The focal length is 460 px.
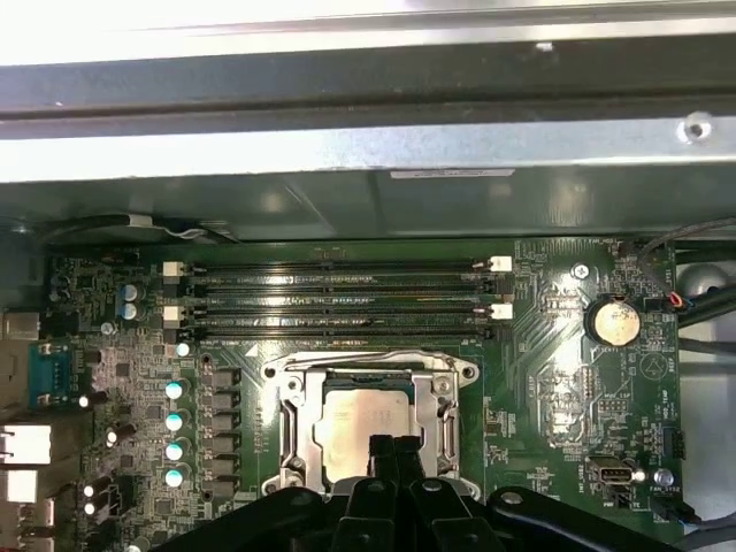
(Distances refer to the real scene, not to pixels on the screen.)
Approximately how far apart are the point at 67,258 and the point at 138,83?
196 millimetres

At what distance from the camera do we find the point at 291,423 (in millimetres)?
213

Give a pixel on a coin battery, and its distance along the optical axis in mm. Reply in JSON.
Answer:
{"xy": [610, 321], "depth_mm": 205}

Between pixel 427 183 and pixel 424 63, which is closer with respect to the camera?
pixel 424 63

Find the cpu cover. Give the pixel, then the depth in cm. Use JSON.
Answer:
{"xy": [447, 392], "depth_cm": 20.8}

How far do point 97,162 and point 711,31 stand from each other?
0.095 m

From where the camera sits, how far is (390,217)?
16.7 cm

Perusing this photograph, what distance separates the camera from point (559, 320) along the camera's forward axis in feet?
0.694

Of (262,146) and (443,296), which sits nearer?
(262,146)

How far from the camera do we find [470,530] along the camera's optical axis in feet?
0.290

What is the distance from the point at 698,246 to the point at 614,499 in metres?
0.128

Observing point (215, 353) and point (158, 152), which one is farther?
point (215, 353)

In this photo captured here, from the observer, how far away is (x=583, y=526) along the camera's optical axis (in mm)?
96

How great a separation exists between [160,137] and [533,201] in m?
0.112

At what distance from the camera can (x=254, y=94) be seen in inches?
2.74

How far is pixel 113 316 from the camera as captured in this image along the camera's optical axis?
22.6 centimetres

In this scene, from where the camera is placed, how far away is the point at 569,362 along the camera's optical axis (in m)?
0.211

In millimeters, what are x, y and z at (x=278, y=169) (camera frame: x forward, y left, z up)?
(70, 13, 17)

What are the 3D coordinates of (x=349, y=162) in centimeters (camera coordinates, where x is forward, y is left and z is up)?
(7.0, 0.2, 1.8)
